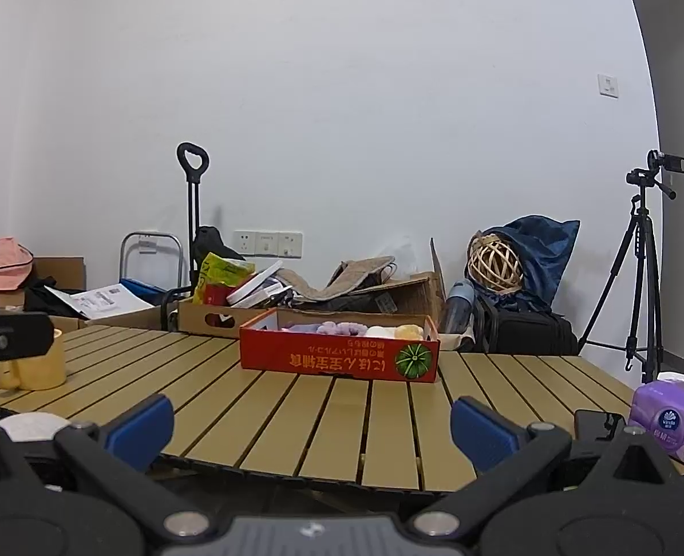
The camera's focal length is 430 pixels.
Operator: what is distance of the spot at (304, 272) to the camera
I need it in meters. Use a full sentence.
Robot: In camera coordinates, the spot at (304, 272) has a depth of 1.51 m.
Operator: how far between the spot at (185, 106) and the spot at (446, 487)
I need it in meters. Use a full sentence.
Robot: Measured in 3D, the distance from the spot at (185, 106) to the spot at (446, 487) is 1.64 m.
Operator: Please compare the spot at (464, 377) and the spot at (446, 487) and say which is nearer to the camera. Use a full sentence.
Robot: Between the spot at (464, 377) and the spot at (446, 487), the one closer to the camera is the spot at (446, 487).
Operator: Quick one: depth of the spot at (637, 377) (meters)? Use a full sentence.
Robot: From the viewpoint of this photo, the spot at (637, 377) is 1.35 m away.
Operator: How far into the scene is the spot at (145, 13), counting from the camera (meters)? Use a full sentence.
Robot: From the lens, the spot at (145, 13) is about 1.53 m away.
Operator: How far from the spot at (145, 13) is the spot at (304, 272) (meters)? Use a full sentence.
Robot: The direct distance between the spot at (304, 272) and the spot at (145, 13) works out to 1.43 m.
Operator: how far is it the spot at (470, 76) to the spot at (637, 377)
I need it in meters. Reply in plain English.
Robot: Straight-line distance, the spot at (470, 76) to the spot at (637, 377): 1.31 m.
Operator: Guess how far the spot at (470, 76) is from the lens. I need it in meters. Use a full sentence.
Robot: Relative to the camera, the spot at (470, 76) sits at a depth of 1.39 m.
